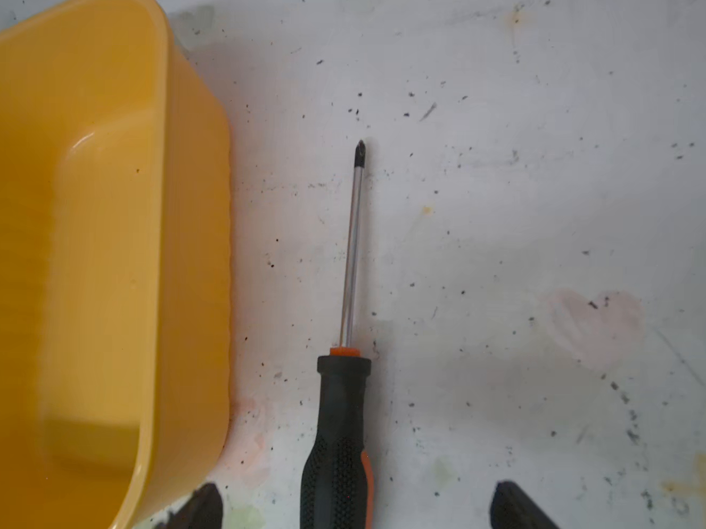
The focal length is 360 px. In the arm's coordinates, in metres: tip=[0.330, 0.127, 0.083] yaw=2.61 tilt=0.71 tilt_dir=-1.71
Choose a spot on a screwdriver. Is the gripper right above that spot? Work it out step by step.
Screwdriver: at (337, 484)
Where the gripper would land: (405, 439)
Offset right in the image ≈ -0.022 m
Offset up in the image ≈ -0.012 m
Image right, in the arm's axes = (cos(yaw), sin(yaw)) = (cos(2.61), sin(2.61)) = (-0.862, 0.507)
Image up, in the arm's axes = (-sin(yaw), cos(yaw)) = (-0.507, -0.862)
Move = offset right · image right + offset up · image up = -0.022 · (-0.862, 0.507) + (-0.012) · (-0.507, -0.862) = (0.025, -0.001) m
Goal = tip + move = (0.330, 0.127) + (0.025, -0.001) = (0.355, 0.126) m
Length of the move = √(0.025² + (-0.001)²) = 0.025 m
Lined up (within 0.02 m)? 0.025 ≥ 0.02, so no
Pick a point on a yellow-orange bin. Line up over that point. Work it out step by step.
Yellow-orange bin: at (53, 406)
Where the gripper would land: (405, 439)
Offset right in the image ≈ -0.217 m
Offset up in the image ≈ 0.007 m
Image right, in the arm's axes = (cos(yaw), sin(yaw)) = (cos(2.61), sin(2.61)) = (-0.862, 0.507)
Image up, in the arm's axes = (-sin(yaw), cos(yaw)) = (-0.507, -0.862)
Move = offset right · image right + offset up · image up = -0.217 · (-0.862, 0.507) + 0.007 · (-0.507, -0.862) = (0.184, -0.116) m
Goal = tip + move = (0.330, 0.127) + (0.184, -0.116) = (0.514, 0.011) m
Length of the move = √(0.184² + (-0.116)²) = 0.218 m
Lined up before the move (within 0.02 m)? 0.218 ≥ 0.02, so no
